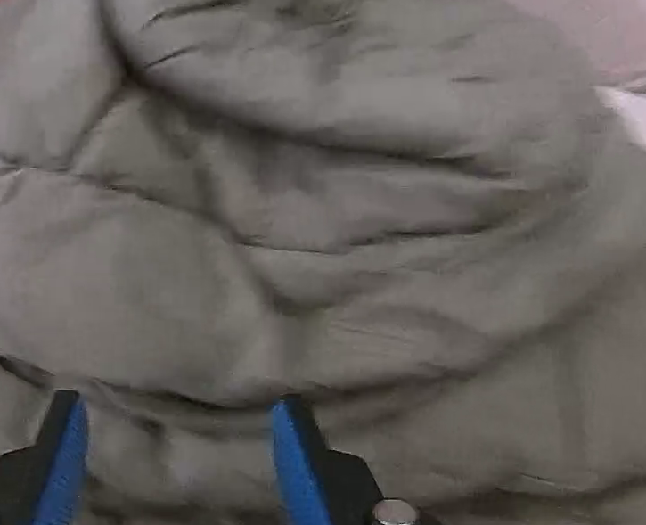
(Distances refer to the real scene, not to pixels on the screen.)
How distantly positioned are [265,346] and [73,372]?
0.05m

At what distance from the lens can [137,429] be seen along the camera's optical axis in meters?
0.14

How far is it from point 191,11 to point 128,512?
15.8 cm

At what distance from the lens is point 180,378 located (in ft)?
0.45

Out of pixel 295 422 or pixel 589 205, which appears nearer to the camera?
pixel 295 422

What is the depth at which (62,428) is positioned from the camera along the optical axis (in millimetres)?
91

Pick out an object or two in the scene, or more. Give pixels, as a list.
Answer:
- jacket [233,184]

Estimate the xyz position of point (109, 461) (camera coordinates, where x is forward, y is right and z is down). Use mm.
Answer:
(138, -58, 57)

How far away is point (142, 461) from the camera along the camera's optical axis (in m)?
0.14

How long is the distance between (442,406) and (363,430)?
0.03 metres

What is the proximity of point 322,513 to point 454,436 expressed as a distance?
89mm

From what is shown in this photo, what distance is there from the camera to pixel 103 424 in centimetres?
13.8

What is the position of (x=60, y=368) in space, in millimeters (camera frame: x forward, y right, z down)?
(133, -70, 29)

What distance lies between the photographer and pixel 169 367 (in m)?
0.14

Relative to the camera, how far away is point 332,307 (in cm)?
15.4

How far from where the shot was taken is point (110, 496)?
142 millimetres

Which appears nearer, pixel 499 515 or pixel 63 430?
pixel 63 430
